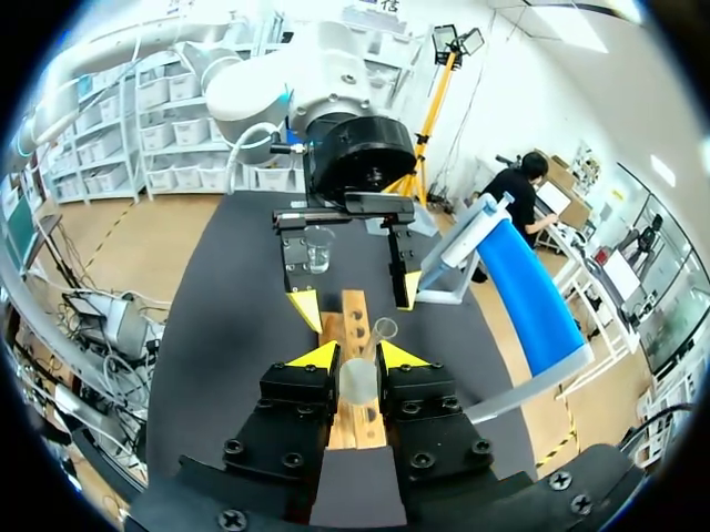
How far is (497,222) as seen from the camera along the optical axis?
0.953 feet

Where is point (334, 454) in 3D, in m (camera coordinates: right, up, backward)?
(-0.037, -0.284, -0.249)

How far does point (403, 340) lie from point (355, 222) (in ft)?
1.220

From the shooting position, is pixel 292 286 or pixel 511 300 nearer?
pixel 292 286

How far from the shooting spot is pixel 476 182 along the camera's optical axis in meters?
2.431

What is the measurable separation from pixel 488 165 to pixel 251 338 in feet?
8.078

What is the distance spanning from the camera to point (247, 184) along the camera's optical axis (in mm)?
1820

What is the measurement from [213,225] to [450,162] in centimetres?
256.0

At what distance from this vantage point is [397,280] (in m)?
0.230

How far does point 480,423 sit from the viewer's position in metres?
0.306

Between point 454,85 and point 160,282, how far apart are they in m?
3.037

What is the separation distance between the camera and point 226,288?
414 millimetres

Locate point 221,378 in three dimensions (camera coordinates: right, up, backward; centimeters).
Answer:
(-22.1, -19.1, -29.0)

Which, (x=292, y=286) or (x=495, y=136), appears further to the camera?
(x=495, y=136)

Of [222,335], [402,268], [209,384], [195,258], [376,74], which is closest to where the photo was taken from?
[402,268]

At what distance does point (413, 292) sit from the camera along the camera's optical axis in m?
0.219

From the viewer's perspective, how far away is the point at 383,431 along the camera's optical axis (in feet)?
0.732
